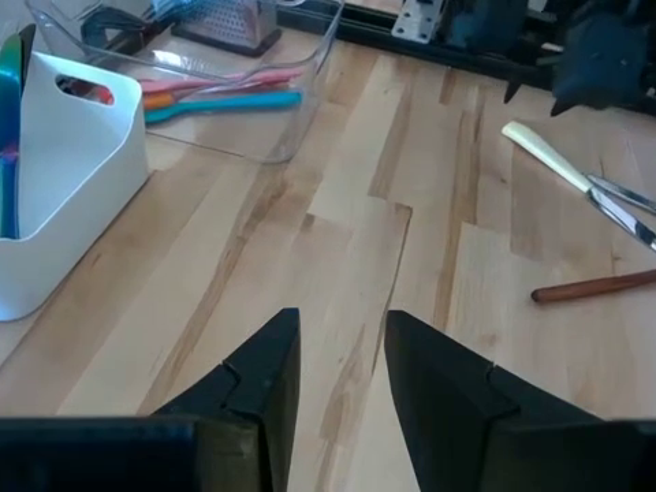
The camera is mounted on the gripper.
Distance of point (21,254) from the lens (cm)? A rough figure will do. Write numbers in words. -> Twenty-six centimetres
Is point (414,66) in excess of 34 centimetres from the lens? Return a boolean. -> True
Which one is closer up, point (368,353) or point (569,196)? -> Point (368,353)
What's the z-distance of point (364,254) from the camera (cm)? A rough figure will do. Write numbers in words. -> Thirty-six centimetres
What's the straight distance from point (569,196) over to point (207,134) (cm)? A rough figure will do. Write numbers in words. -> Thirty-six centimetres
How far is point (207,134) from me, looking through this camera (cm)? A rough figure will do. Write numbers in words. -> Forty-three centimetres
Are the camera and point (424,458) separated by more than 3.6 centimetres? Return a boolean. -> True
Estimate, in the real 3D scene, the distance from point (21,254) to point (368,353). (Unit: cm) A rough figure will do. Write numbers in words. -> Twenty-three centimetres
